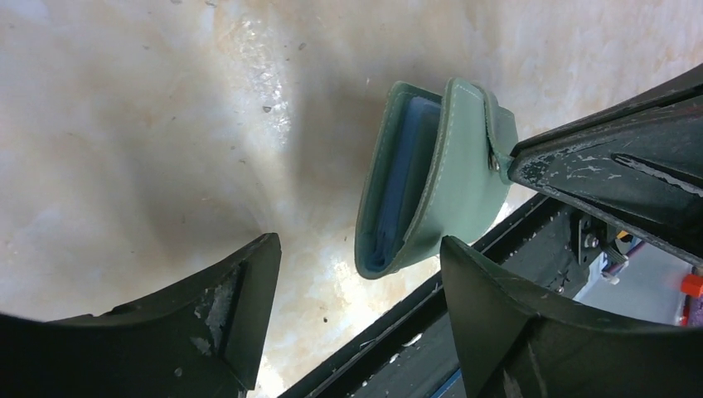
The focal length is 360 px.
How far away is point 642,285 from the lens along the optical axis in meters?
0.493

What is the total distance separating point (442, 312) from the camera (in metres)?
0.246

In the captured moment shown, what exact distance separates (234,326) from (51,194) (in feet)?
0.237

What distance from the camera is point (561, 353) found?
0.059m

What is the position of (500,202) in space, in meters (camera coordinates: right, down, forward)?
(0.068, 0.002, 0.169)

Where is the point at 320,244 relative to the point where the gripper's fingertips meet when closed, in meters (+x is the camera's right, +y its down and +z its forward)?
(-0.018, 0.002, 0.023)

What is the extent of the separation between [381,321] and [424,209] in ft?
0.392

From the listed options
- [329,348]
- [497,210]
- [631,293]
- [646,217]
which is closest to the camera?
[646,217]

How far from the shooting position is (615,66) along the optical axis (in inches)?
11.50

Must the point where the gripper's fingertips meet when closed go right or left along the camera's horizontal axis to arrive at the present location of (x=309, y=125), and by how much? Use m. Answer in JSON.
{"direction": "left", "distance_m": 0.020}

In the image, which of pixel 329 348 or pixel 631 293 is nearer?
pixel 329 348

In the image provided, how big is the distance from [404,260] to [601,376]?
0.083m

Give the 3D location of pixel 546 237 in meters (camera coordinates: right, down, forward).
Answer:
(0.158, 0.032, 0.298)

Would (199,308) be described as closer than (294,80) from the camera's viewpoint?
Yes

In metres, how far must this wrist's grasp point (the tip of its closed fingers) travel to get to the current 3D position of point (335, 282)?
0.043

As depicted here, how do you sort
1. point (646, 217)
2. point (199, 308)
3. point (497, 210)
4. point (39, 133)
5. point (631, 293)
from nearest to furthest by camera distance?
point (199, 308)
point (39, 133)
point (646, 217)
point (497, 210)
point (631, 293)

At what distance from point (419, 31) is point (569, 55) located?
0.143 m

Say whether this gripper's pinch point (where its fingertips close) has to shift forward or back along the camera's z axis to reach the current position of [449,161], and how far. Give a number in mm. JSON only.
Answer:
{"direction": "back", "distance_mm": 22}

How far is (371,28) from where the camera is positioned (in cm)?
15.7

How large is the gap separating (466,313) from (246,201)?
3.66 inches

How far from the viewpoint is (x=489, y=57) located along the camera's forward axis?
205 mm

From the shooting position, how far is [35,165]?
0.346 ft

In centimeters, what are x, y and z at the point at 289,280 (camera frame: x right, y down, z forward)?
(-3.2, 3.8, 16.8)

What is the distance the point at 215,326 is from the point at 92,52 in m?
0.090

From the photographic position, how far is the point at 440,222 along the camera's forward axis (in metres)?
0.135

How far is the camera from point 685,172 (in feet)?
0.418

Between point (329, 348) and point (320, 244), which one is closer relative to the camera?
point (320, 244)
